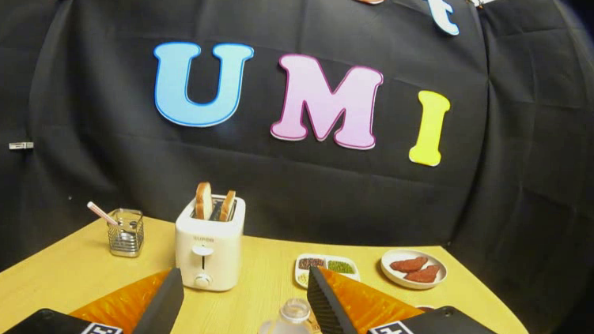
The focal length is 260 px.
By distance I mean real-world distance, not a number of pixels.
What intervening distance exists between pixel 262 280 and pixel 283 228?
1.062 ft

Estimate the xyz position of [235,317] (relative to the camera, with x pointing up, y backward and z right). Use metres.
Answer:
(-0.298, -0.367, -0.093)

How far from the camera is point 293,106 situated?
770mm

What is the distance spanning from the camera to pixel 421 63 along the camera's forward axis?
84.8cm

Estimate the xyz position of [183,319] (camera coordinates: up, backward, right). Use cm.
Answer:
(-29.4, -32.8, -17.4)

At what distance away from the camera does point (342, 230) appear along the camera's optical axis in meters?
0.862

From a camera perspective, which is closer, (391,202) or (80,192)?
(80,192)

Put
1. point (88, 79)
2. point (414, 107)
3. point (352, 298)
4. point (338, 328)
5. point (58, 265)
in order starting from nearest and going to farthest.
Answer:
point (338, 328) → point (352, 298) → point (58, 265) → point (88, 79) → point (414, 107)

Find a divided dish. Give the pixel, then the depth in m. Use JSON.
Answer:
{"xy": [327, 261], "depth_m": 0.605}

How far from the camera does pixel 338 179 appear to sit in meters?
0.830

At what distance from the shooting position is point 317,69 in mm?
770

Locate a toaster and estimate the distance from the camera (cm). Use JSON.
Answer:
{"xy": [210, 242], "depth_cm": 39.2}

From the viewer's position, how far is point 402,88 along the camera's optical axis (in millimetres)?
840

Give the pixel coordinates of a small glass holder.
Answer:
(125, 232)

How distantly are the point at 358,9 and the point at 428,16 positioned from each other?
36.2 centimetres

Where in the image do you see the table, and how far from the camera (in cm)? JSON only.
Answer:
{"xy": [54, 278], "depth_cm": 27.8}

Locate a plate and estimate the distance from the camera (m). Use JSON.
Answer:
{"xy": [413, 267], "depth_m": 0.599}

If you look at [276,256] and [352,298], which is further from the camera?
[276,256]

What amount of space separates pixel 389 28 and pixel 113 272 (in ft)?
3.910

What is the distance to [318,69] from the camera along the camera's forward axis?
77.1cm

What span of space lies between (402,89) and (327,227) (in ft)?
2.006

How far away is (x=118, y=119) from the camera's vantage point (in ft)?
2.122
